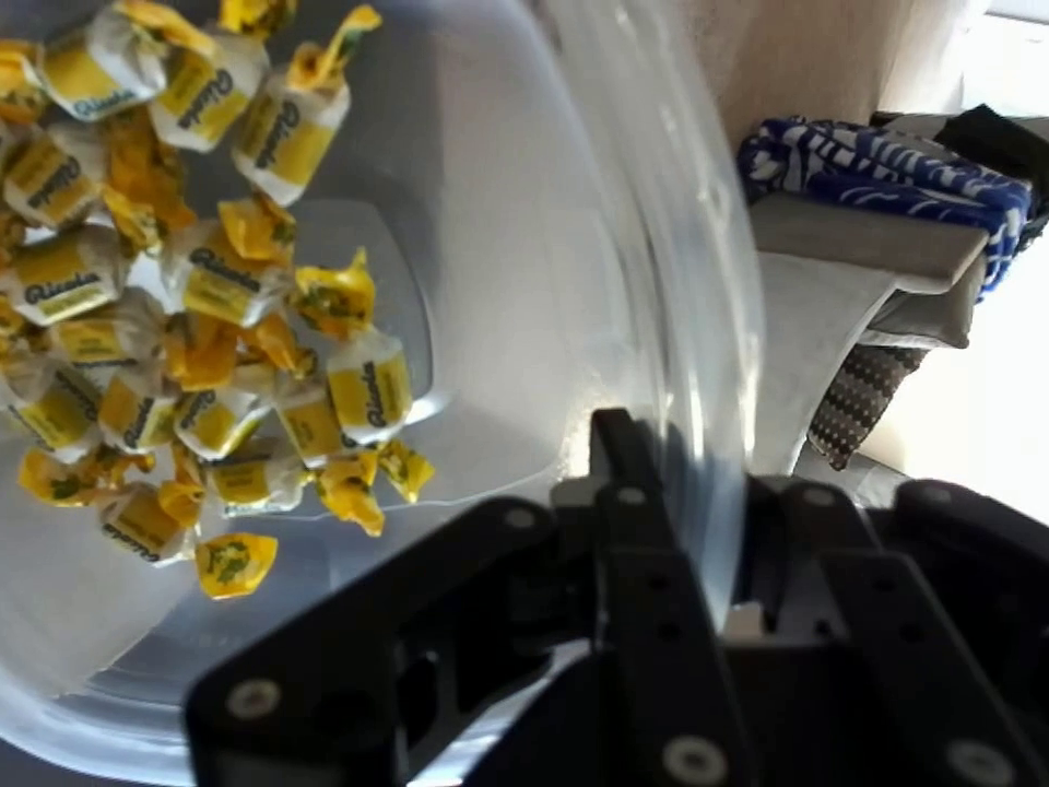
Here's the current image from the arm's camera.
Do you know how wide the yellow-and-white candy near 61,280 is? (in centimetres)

roughly 1.6 centimeters

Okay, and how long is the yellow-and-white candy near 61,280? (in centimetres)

roughly 2.5 centimeters

